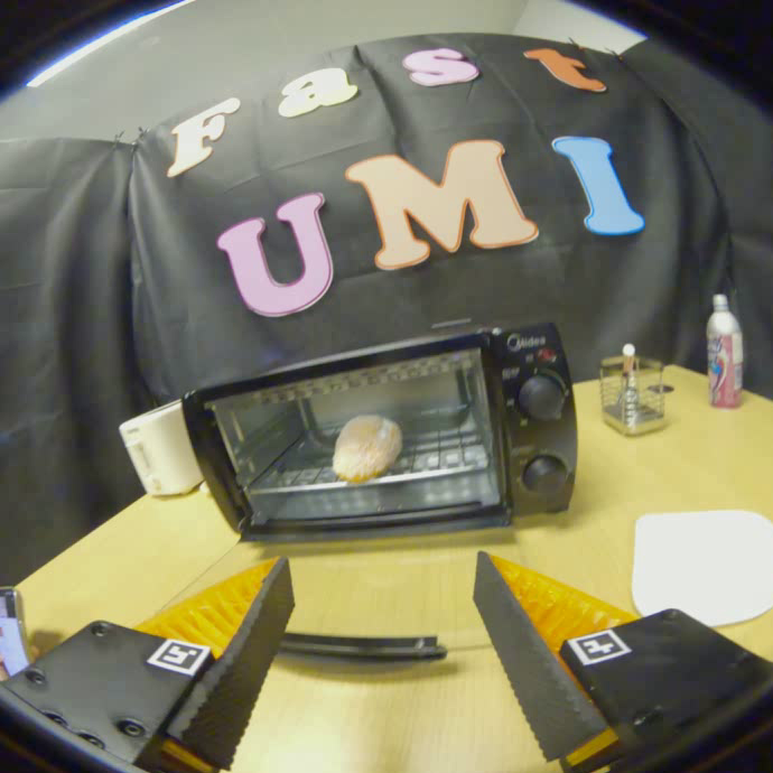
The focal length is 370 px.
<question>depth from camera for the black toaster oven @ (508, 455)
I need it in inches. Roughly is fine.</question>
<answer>11 inches.</answer>
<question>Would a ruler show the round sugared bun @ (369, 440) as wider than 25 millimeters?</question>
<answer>Yes.</answer>
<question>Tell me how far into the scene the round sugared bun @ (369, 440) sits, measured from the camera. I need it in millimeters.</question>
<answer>317 millimeters.</answer>
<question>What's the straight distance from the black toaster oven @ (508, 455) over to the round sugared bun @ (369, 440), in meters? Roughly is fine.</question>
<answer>0.12 meters.</answer>
